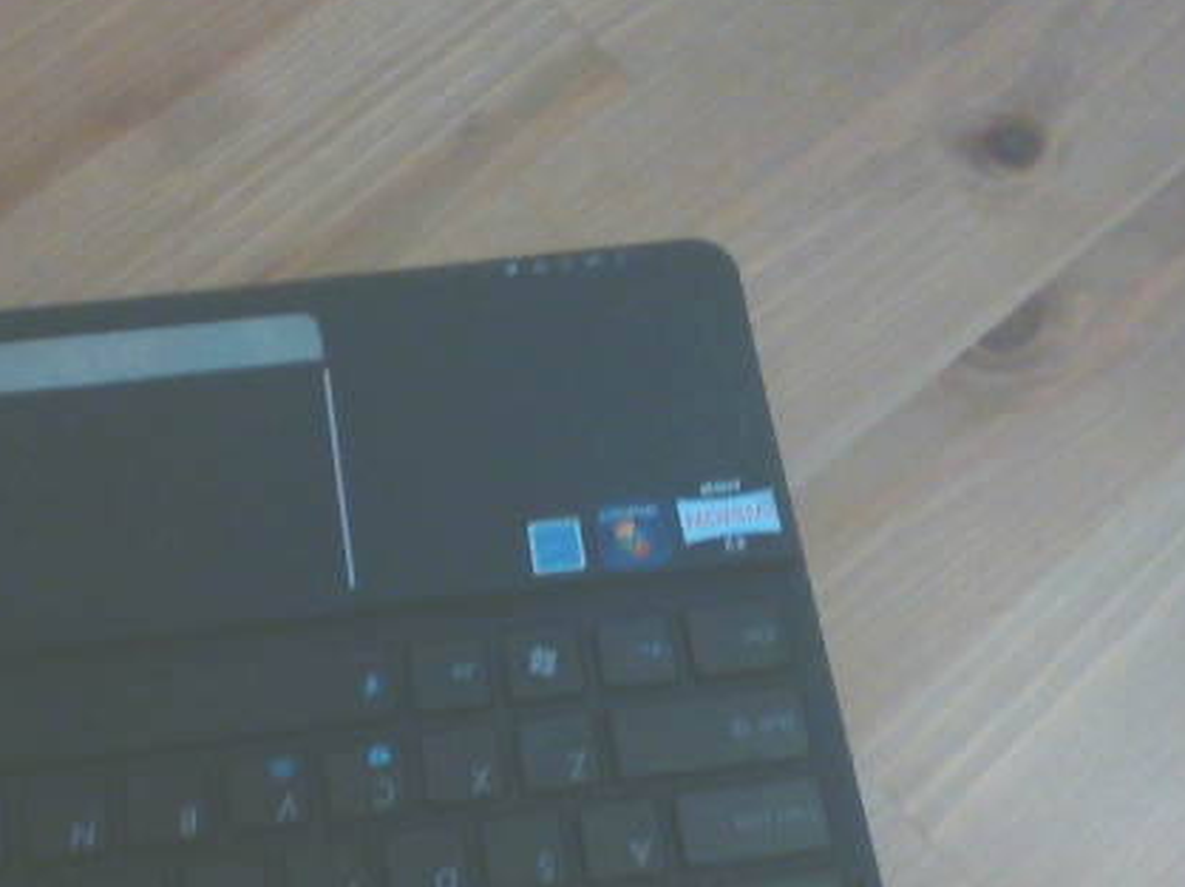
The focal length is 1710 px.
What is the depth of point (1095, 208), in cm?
37.6
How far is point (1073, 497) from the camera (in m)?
0.35
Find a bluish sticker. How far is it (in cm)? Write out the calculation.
Location: (633, 528)
Edges: (599, 535), (670, 535)
Apparent span = 670 - 599 = 71 px
Physical span: about 1.4 cm
Distance = focal length * physical span / apparent span = 1710 * 1.4 / 71 = 33.7 cm
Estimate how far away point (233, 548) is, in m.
0.33
